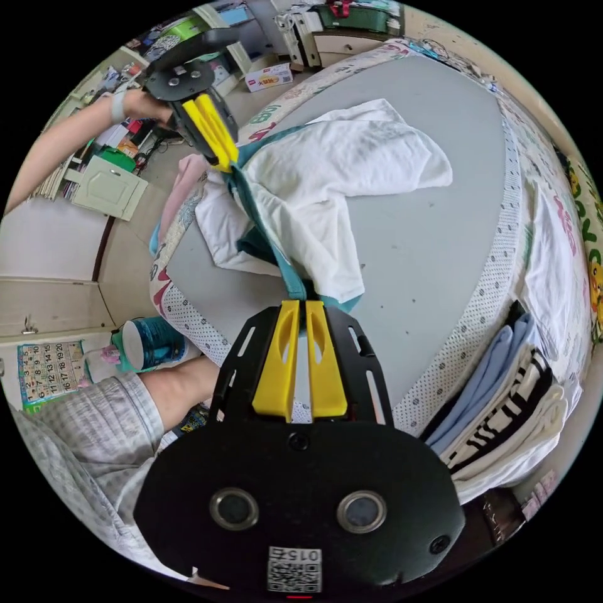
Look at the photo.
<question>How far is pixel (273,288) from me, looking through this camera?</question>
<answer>about 25.8 cm</answer>
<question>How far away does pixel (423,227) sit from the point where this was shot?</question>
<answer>about 22.0 cm</answer>
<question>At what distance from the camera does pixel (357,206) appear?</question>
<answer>about 23.6 cm</answer>
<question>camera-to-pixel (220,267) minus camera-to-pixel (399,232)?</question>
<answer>about 4.6 cm</answer>
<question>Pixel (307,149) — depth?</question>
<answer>about 19.7 cm</answer>
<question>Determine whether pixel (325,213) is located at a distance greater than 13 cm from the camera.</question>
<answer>yes</answer>
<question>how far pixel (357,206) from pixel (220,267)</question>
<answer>about 24.1 cm</answer>
